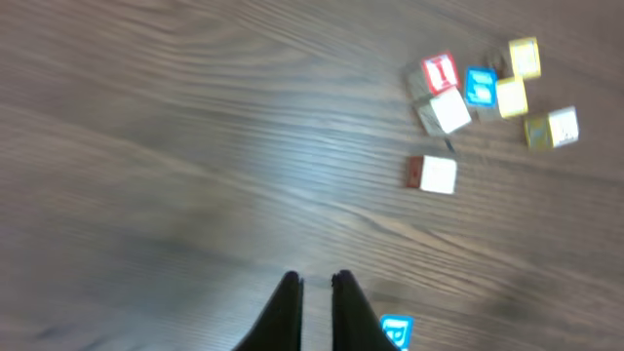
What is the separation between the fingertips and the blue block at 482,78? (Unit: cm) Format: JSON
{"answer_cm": 26.6}
